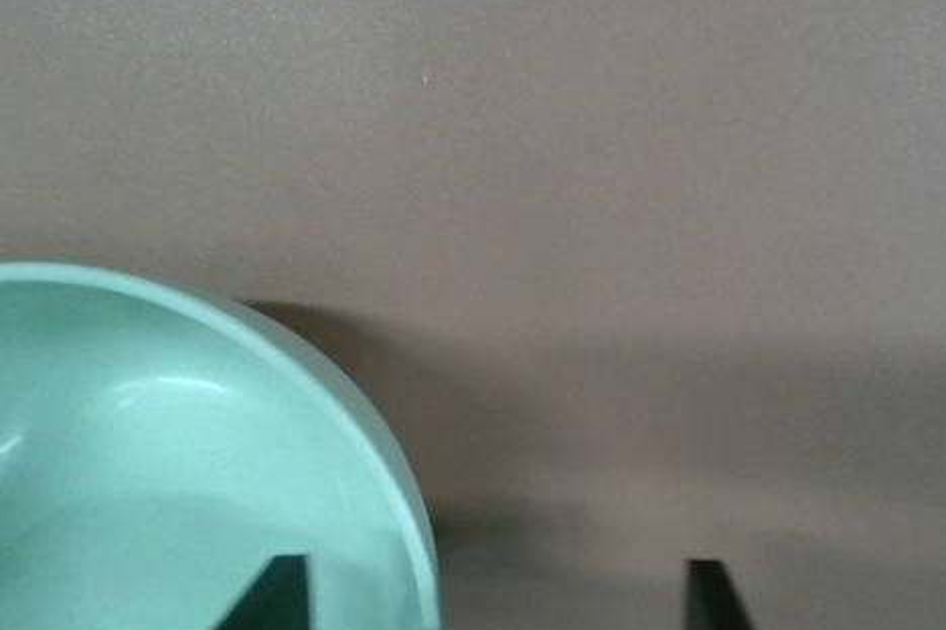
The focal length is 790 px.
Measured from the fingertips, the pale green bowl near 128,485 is 9 cm away.
